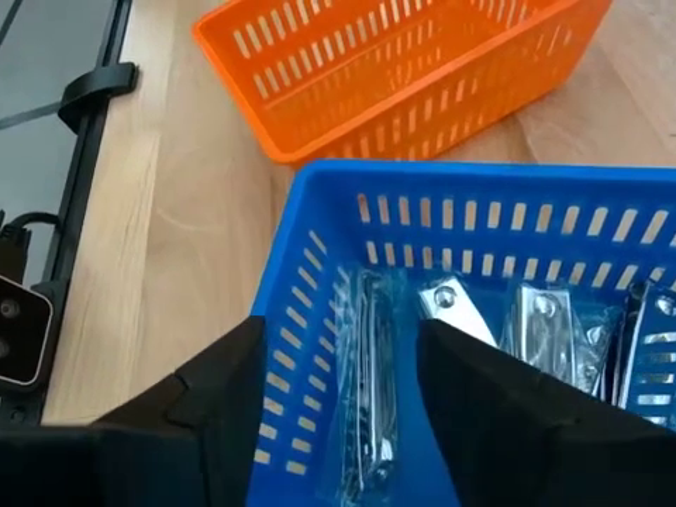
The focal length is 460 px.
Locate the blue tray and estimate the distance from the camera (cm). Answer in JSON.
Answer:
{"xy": [321, 240], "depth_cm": 15.8}

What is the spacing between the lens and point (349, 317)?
0.563ft

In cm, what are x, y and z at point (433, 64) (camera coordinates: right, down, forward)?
(4.9, -10.0, 24.7)

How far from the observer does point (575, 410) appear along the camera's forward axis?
0.07 meters

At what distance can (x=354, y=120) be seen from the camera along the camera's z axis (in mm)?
161

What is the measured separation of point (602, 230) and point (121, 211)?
220 mm

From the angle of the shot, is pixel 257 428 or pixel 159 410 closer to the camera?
pixel 159 410

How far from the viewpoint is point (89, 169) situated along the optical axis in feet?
0.87

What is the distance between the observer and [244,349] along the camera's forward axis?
0.08 meters

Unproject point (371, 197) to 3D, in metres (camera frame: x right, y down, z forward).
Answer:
(0.011, -0.018, 0.154)

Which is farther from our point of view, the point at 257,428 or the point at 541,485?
the point at 257,428

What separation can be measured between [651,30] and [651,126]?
59 mm

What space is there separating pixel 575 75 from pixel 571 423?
207mm

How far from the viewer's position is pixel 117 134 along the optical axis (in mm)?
276

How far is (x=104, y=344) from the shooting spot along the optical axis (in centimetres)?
20.2

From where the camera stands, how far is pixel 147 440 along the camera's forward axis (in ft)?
0.14

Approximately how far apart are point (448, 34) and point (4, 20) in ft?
9.86

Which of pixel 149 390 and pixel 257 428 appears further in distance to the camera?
pixel 257 428
